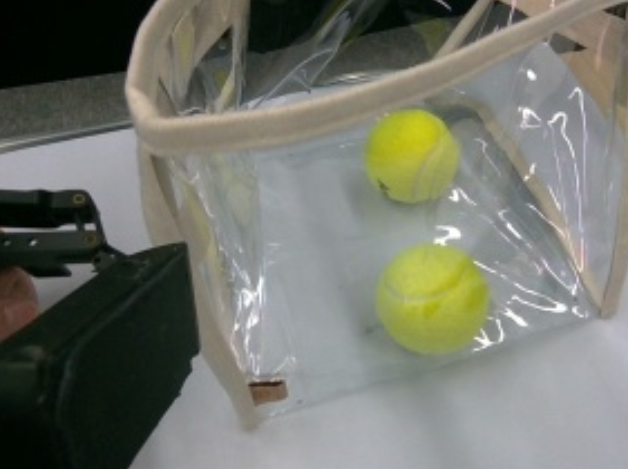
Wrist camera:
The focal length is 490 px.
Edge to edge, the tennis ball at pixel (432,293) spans 0.062m.
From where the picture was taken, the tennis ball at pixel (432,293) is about 0.268m away.
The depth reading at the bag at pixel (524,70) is 0.458m.
